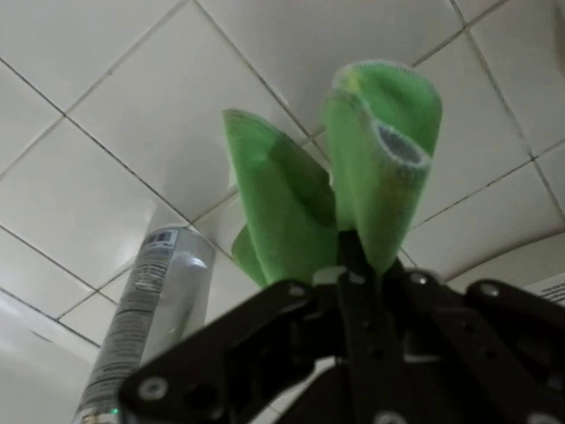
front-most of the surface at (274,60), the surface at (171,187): The surface at (274,60)
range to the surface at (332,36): 25.2 centimeters
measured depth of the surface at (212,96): 27.0 centimeters
